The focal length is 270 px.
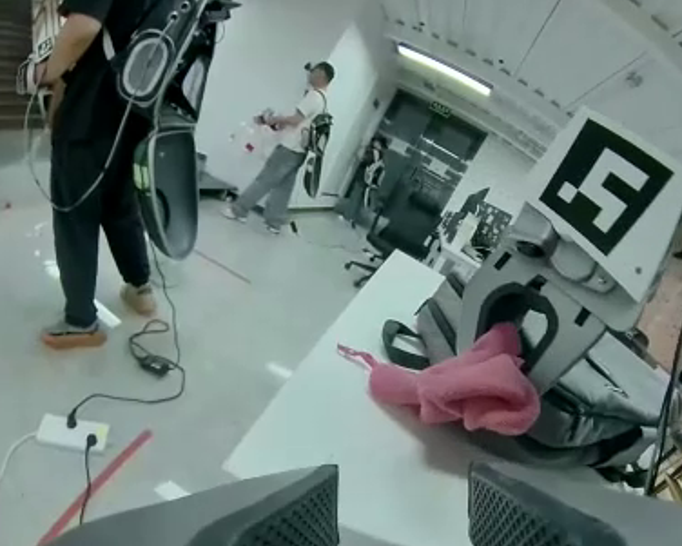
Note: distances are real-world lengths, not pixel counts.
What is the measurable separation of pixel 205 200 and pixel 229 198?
0.360 m

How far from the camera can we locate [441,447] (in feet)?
0.682

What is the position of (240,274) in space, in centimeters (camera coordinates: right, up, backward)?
(-71.0, 0.0, -197.2)

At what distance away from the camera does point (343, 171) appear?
194.92 inches

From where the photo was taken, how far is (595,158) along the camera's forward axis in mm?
96

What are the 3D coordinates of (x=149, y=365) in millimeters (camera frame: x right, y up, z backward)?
(-807, -339, -1027)

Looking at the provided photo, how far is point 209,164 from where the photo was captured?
3.460 m

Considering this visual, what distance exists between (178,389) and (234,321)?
1.779 feet

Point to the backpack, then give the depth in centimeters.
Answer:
[570,410], 17.5 centimeters

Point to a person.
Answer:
(113, 107)

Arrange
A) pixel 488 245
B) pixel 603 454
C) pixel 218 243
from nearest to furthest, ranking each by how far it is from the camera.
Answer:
1. pixel 603 454
2. pixel 488 245
3. pixel 218 243

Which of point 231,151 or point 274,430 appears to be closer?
point 274,430

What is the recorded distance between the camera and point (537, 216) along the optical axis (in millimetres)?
133

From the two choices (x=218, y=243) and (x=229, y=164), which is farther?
(x=229, y=164)

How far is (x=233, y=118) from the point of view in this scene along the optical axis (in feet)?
10.625

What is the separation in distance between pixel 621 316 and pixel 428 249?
2838 mm

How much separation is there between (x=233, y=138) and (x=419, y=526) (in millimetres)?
3893

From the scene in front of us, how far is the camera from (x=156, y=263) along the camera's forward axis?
4.585 ft

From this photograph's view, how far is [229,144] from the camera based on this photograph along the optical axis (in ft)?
10.918
